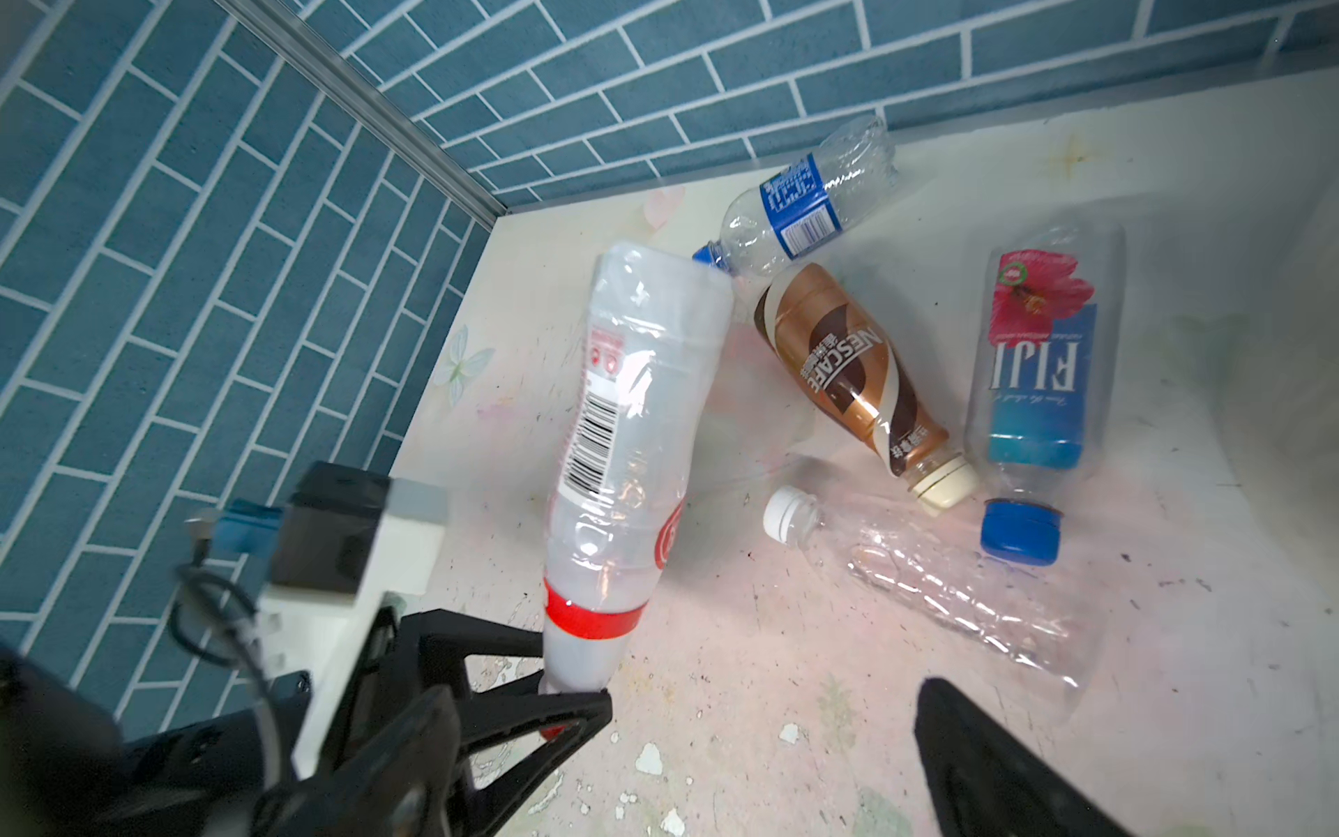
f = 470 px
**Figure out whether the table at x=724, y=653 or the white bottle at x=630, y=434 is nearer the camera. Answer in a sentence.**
Between the white bottle at x=630, y=434 and the table at x=724, y=653, the one that comes first in depth is the white bottle.

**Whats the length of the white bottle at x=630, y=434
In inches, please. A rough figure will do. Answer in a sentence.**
At full length, the white bottle at x=630, y=434 measures close to 7 in.

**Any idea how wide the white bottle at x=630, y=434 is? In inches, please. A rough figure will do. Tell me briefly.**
Measured across, the white bottle at x=630, y=434 comes to 2 in.

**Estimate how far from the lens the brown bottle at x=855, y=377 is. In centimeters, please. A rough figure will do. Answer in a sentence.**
The brown bottle at x=855, y=377 lies at roughly 27 cm from the camera.

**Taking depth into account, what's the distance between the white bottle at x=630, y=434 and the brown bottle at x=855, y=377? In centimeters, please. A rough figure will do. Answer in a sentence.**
The distance of the white bottle at x=630, y=434 from the brown bottle at x=855, y=377 is about 16 cm.

